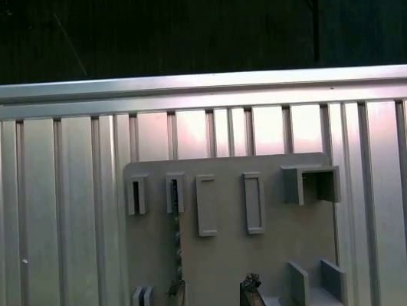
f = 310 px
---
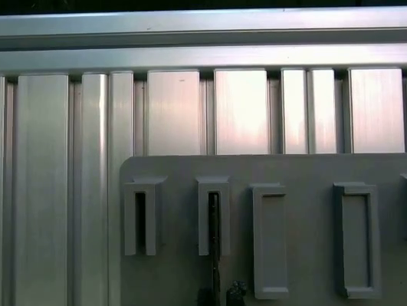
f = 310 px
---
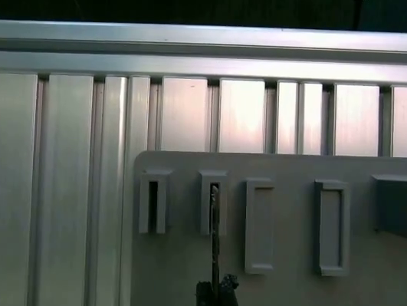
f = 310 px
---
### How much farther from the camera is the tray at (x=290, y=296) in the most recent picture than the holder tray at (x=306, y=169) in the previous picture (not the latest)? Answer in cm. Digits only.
2.7

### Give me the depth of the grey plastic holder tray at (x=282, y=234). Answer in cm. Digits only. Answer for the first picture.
30.5

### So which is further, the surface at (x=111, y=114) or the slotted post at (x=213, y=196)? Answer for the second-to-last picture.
surface at (x=111, y=114)

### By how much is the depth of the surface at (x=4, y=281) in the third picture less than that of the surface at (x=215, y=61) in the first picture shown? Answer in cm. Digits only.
90.9

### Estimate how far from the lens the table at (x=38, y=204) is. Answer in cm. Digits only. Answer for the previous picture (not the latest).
17.2

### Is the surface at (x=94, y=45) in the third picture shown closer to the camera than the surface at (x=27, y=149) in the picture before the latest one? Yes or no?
no

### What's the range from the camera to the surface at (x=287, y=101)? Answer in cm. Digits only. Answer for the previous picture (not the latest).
18.1

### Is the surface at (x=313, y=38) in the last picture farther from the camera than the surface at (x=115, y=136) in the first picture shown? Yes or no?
no

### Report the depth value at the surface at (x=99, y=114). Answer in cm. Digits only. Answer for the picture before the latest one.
17.6

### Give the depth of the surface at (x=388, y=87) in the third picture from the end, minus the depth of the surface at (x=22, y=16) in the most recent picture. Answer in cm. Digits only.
-66.3

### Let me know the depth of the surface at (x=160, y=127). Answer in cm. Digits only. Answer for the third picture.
20.7

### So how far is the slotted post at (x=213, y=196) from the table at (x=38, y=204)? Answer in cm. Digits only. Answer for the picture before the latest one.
10.3

